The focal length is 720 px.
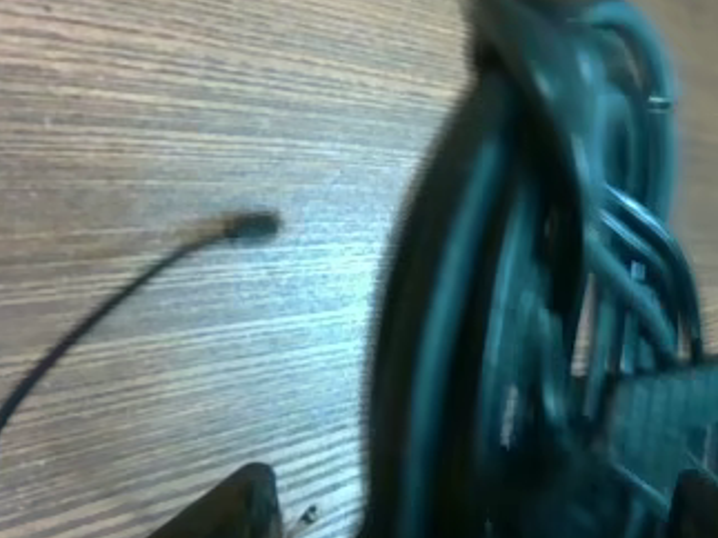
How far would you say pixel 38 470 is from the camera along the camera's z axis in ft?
0.721

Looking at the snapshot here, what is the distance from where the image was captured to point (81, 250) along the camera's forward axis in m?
0.226

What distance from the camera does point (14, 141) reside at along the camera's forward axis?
21.6cm

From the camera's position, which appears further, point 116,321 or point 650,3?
point 650,3

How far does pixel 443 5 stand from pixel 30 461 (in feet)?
0.774

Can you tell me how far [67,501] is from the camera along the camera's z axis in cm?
22.4

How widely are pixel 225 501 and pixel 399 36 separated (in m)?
0.253

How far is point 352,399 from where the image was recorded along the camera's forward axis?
0.286 metres

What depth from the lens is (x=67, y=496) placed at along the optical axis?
0.735ft

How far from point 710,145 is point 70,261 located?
43.1cm

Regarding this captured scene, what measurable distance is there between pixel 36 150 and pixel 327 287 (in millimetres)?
107

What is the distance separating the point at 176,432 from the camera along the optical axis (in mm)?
244

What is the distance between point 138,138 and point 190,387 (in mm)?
81

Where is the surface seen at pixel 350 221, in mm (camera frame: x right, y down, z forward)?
(-2, -19, 287)

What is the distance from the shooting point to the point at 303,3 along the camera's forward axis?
273 millimetres

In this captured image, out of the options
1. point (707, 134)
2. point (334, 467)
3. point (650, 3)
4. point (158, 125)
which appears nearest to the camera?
point (158, 125)

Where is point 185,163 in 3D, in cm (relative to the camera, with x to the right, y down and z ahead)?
(-5.5, -3.4, 24.6)

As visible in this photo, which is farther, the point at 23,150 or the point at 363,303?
the point at 363,303

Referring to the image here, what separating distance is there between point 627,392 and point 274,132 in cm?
18.3

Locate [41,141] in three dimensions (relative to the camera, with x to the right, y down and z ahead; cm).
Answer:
(-8.8, -3.6, 22.0)

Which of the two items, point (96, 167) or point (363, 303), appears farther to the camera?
point (363, 303)

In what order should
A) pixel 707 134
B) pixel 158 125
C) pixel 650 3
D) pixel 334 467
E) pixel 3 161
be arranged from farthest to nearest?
pixel 707 134 → pixel 650 3 → pixel 334 467 → pixel 158 125 → pixel 3 161

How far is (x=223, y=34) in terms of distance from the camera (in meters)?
0.254
